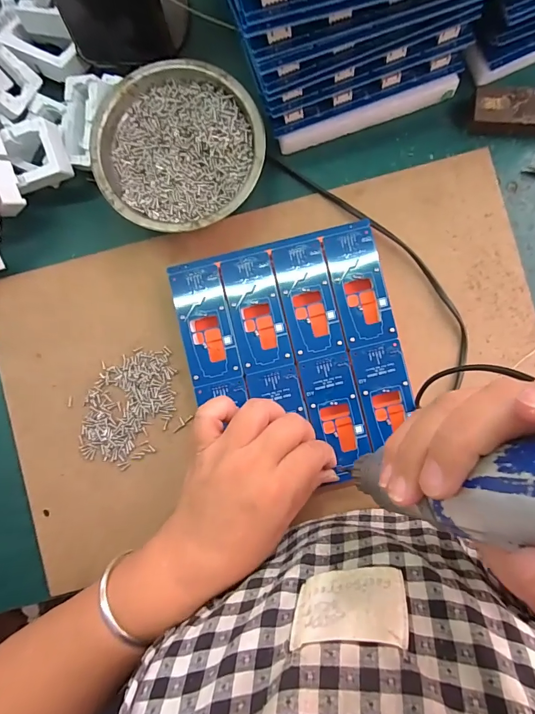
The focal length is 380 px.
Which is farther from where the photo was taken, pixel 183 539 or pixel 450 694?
pixel 183 539

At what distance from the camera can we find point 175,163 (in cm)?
31.7

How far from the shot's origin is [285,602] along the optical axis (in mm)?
196

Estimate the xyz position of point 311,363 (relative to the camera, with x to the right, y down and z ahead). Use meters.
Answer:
(0.037, 0.007, 0.288)

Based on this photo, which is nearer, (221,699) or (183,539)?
(221,699)

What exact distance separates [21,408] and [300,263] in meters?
0.257

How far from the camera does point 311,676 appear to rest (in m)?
0.156

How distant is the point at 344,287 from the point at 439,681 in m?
0.244

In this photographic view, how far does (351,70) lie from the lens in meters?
0.289

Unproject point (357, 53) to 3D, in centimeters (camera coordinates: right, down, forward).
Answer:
(6.7, -21.1, 27.8)

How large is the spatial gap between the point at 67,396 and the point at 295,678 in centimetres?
27.0

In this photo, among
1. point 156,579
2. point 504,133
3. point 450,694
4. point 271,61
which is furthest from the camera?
point 504,133

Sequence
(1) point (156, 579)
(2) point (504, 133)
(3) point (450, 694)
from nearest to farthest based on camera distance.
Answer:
(3) point (450, 694) → (1) point (156, 579) → (2) point (504, 133)

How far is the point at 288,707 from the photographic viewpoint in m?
0.148

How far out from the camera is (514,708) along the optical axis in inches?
5.13

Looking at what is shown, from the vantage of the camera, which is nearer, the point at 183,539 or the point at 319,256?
the point at 183,539

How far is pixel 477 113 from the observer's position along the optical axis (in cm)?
29.6

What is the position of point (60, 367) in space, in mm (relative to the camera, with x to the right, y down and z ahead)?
(-165, 12, 337)

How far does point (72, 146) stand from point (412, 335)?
311 millimetres

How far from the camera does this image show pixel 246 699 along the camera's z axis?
0.163 m

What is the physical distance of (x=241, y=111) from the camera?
307 millimetres

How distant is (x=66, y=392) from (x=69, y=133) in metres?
0.206
